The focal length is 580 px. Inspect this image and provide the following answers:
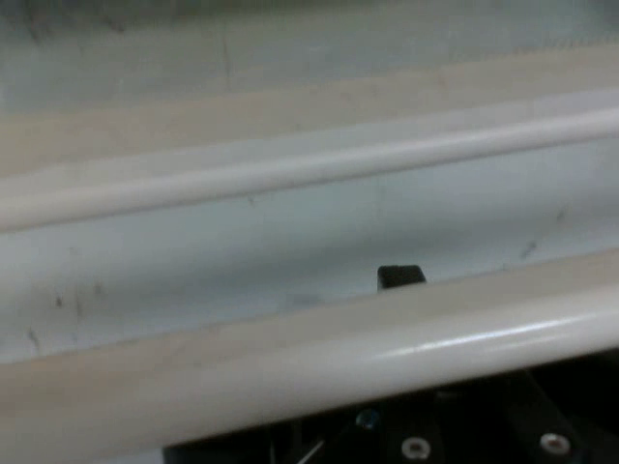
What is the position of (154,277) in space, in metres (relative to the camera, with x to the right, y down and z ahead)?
(-0.069, 0.021, 0.261)

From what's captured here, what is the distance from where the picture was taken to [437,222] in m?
0.279

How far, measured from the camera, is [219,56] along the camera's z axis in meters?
0.303

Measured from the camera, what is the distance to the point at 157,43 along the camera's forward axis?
0.982 feet

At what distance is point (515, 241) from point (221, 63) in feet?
0.567

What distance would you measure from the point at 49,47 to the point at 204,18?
0.078 meters

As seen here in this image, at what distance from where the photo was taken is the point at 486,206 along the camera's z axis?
28.1 centimetres

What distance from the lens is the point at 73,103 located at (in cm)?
29.6

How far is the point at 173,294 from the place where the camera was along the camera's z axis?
26.2cm

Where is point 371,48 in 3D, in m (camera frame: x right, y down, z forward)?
(0.033, -0.097, 0.310)

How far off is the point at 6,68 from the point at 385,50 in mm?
192

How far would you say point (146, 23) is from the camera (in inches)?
11.76

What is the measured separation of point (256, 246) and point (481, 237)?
0.352 feet

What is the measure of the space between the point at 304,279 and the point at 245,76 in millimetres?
113

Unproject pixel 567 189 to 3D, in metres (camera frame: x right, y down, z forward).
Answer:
(0.125, -0.020, 0.286)

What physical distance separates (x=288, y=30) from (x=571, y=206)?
0.167 metres

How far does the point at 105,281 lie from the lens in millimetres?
258

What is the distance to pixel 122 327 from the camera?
25.9 cm
